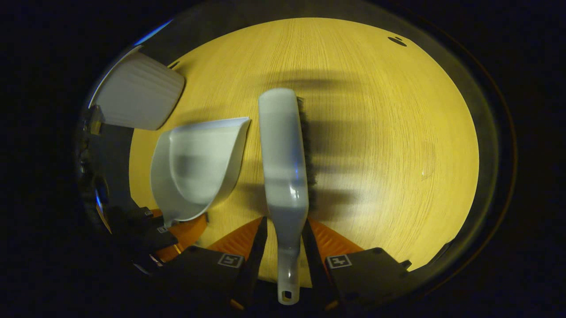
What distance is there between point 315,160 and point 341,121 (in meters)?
0.059

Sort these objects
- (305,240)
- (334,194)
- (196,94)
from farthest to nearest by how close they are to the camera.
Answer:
(196,94)
(334,194)
(305,240)

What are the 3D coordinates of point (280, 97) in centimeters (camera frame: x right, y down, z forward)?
(-0.3, -6.4, 11.3)

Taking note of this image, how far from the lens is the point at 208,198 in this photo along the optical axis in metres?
0.182

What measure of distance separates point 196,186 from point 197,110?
0.143 m

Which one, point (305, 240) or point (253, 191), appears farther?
point (253, 191)

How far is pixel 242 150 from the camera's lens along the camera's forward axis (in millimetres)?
165

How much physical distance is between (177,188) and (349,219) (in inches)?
10.69

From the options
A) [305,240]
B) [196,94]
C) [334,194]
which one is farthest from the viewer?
[196,94]

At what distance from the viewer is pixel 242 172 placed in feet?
0.558

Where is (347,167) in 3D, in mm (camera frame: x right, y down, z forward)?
(69, 6, 143)

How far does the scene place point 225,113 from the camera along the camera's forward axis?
0.179 m

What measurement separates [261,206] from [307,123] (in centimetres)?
12.2

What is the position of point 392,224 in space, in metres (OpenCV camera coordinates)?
(0.138, 0.090, 0.124)

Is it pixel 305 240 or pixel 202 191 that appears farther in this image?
pixel 202 191

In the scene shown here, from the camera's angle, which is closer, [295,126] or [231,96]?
[295,126]

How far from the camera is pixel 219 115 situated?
7.15 inches

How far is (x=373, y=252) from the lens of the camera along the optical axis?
0.206ft

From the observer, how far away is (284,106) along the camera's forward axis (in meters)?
0.113

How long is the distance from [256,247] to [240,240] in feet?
0.048

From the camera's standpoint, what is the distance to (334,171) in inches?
5.74

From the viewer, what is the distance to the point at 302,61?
6.20 inches

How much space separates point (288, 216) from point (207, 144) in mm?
155
